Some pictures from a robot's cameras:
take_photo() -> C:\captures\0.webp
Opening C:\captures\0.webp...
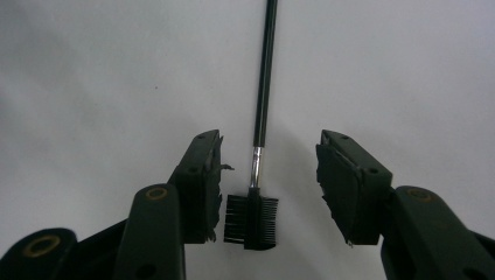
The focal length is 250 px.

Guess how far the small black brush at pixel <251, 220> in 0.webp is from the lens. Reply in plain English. Approximately 0.122 metres.
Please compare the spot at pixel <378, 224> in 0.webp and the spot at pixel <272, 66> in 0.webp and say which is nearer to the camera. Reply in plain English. That would be the spot at pixel <378, 224> in 0.webp.
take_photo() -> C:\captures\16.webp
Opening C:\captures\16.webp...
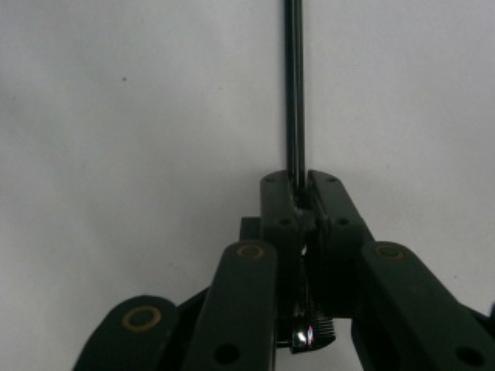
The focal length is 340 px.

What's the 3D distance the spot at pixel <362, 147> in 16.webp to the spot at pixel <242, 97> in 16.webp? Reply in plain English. Roughly 0.042 metres.
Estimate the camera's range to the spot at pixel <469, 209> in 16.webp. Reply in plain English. Maybe 0.103 metres.
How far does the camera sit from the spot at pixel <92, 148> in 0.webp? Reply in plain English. It's about 0.141 metres away.
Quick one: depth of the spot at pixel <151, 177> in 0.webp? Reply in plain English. About 0.136 metres.
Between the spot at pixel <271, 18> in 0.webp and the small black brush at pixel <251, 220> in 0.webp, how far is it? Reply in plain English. My estimate is 0.106 metres.
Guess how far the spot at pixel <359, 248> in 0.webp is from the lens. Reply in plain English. 0.118 metres, roughly.
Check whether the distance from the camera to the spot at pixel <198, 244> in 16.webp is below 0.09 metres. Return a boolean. False
